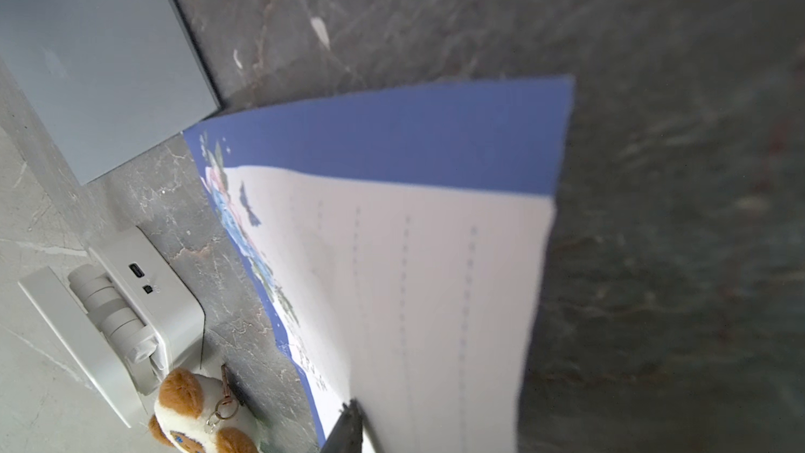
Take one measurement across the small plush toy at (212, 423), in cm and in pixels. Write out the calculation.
Physical span ≈ 4.6 cm
Edges: (175, 447), (241, 406)
Span in the image = √((241 - 175)² + (447 - 406)²) = 78 px
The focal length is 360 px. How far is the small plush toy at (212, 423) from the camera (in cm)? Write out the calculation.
Depth = focal length × physical span / span in the image = 360 × 4.6 / 78 = 21.2 cm
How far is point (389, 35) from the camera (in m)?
0.061
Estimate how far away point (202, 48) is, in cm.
9.4
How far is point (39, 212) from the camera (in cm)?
41.3
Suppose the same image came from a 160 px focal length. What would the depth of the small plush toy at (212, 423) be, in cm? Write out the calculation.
Depth = focal length × physical span / span in the image = 160 × 4.6 / 78 = 9.4 cm
